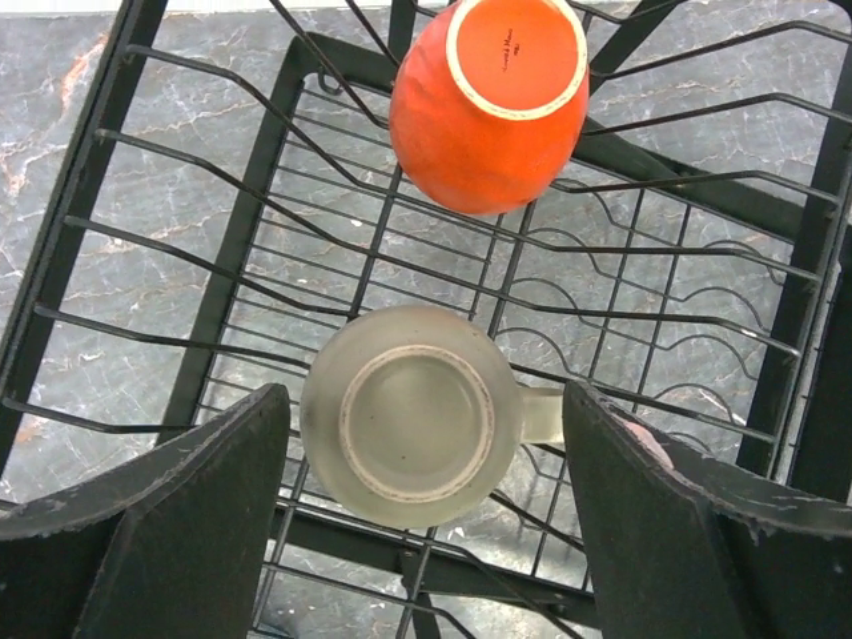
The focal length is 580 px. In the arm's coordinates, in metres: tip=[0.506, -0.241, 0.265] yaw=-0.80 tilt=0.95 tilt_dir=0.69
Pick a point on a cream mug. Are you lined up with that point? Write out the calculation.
Cream mug: at (420, 413)
Where the gripper would land if it went straight down: (423, 393)
Error right in the image: about -0.001 m
Error up in the image: about -0.004 m
Image right, in the arm's axes = (cos(yaw), sin(yaw)) = (cos(-0.80), sin(-0.80)) = (0.697, -0.717)
Image up, in the arm's axes = (-sin(yaw), cos(yaw)) = (0.717, 0.697)
Move = error right * image right + error up * image up = -0.001 * (0.697, -0.717) + (-0.004) * (0.717, 0.697) = (-0.004, -0.002) m
New position = tip + move = (0.506, -0.241) + (-0.004, -0.002) = (0.502, -0.243) m
Length of the move = sqrt((-0.004)^2 + (-0.002)^2) = 0.004 m
Lined up (within 0.02 m)? 0.004 < 0.02, so yes
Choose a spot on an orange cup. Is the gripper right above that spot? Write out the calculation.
Orange cup: at (490, 92)
Where the gripper would land if it went straight down: (423, 393)
Error right in the image: about 0.018 m
Error up in the image: about 0.079 m
Image right, in the arm's axes = (cos(yaw), sin(yaw)) = (cos(-0.80), sin(-0.80)) = (0.697, -0.717)
Image up, in the arm's axes = (-sin(yaw), cos(yaw)) = (0.717, 0.697)
Move = error right * image right + error up * image up = 0.018 * (0.697, -0.717) + 0.079 * (0.717, 0.697) = (0.069, 0.042) m
New position = tip + move = (0.506, -0.241) + (0.069, 0.042) = (0.575, -0.199) m
Length of the move = sqrt(0.069^2 + 0.042^2) = 0.081 m
Lined up (within 0.02 m)? 0.081 >= 0.02, so no
